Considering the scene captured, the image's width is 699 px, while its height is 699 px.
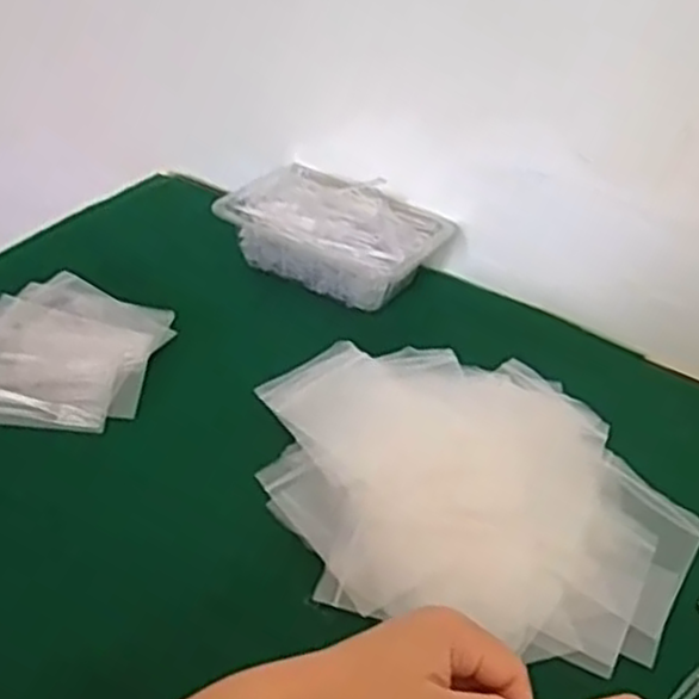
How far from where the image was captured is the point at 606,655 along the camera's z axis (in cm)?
50.1

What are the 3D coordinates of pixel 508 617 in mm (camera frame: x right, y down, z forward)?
(91, 153, 506)

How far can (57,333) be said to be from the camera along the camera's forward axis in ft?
2.19

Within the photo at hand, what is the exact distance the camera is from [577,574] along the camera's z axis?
535 mm

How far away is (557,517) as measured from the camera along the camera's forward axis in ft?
1.84

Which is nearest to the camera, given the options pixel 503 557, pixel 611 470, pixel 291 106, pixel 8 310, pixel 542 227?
pixel 503 557

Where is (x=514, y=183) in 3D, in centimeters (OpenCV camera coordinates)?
(14.2, -14.1, 79.5)

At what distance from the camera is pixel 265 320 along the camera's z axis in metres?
0.73

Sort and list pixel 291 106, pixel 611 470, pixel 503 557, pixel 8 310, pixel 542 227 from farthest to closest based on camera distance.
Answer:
pixel 291 106 > pixel 542 227 > pixel 8 310 > pixel 611 470 > pixel 503 557

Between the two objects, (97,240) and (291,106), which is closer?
(97,240)

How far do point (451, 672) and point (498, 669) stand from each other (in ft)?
0.08

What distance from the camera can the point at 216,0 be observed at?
0.93 m

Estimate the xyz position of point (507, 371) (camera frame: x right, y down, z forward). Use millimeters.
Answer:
(115, 17, 660)

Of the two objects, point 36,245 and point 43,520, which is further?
point 36,245

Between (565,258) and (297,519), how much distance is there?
0.35 m

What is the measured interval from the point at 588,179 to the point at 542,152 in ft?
0.17

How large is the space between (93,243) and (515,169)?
36.7 cm

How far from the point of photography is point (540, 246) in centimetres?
77.4

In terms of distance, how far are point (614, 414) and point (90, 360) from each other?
1.242ft

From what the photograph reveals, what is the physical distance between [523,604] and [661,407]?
0.25 m

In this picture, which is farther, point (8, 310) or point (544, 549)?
point (8, 310)

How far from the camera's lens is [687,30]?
71.2cm

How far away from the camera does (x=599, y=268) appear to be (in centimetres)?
75.4
